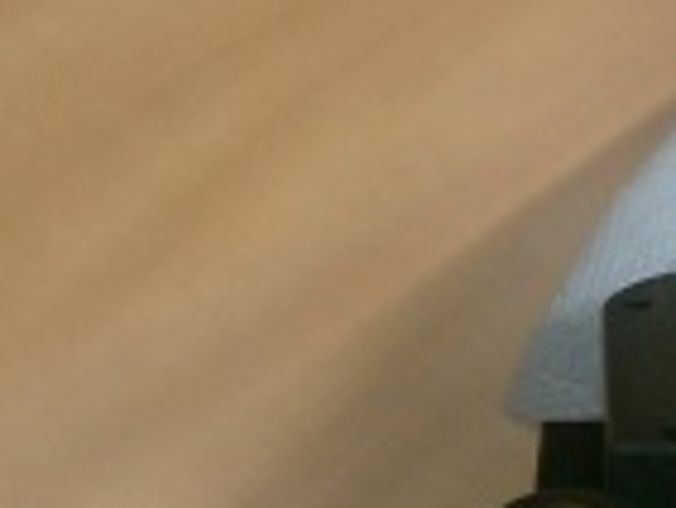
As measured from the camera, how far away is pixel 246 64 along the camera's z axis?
0.855 feet

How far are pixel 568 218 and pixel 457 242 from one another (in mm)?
25

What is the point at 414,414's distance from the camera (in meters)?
0.213

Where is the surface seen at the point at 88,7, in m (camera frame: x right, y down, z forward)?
(-0.056, -0.058, 0.274)

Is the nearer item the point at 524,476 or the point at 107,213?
the point at 524,476

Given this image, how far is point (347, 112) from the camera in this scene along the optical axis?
0.251 metres

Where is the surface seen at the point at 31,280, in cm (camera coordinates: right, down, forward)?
(-6.2, 0.6, 24.1)

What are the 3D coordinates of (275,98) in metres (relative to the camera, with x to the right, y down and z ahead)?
(-0.013, -0.036, 0.255)

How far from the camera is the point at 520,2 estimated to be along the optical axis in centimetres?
25.9

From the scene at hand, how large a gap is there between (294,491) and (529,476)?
46 mm

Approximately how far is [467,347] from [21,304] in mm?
93

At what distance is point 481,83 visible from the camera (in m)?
0.249

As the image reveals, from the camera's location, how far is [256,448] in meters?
0.216

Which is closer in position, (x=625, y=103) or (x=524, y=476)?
(x=524, y=476)

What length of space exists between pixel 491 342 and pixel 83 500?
8.5cm

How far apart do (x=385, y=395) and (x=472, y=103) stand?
74 mm

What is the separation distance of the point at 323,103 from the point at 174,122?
33 millimetres

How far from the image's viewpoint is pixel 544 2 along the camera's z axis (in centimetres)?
25.8

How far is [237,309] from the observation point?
23.1 cm

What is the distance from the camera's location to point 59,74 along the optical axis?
266 millimetres
